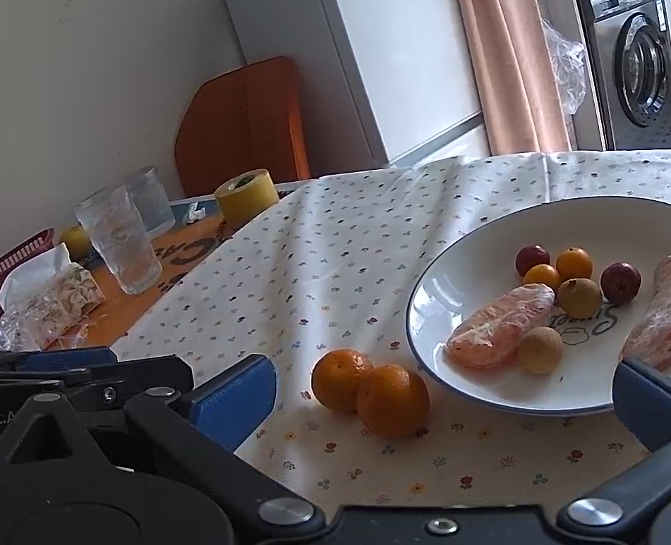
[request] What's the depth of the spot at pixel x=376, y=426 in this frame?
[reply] 28.0 centimetres
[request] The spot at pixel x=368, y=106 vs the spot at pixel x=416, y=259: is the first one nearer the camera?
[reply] no
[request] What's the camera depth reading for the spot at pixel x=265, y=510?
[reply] 6.1 centimetres
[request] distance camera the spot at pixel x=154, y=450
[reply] 8.1 centimetres
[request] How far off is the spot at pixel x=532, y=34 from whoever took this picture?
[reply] 120.2 centimetres
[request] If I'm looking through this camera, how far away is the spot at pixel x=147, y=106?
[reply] 137.9 centimetres
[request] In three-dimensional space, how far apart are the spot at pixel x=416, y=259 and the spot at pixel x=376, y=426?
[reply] 20.6 centimetres
